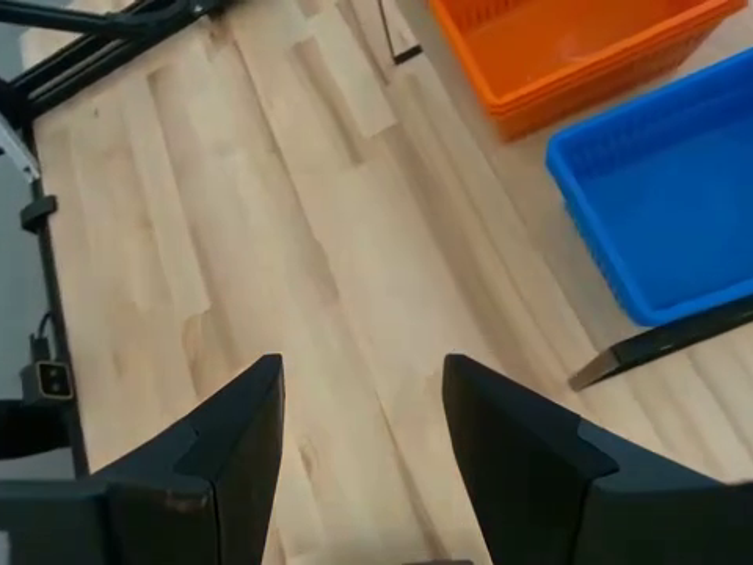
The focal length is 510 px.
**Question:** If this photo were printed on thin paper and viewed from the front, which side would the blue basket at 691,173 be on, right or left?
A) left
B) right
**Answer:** B

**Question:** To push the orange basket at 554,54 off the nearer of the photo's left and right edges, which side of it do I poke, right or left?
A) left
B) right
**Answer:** A

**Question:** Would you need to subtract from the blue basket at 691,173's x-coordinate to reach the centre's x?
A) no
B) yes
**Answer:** B

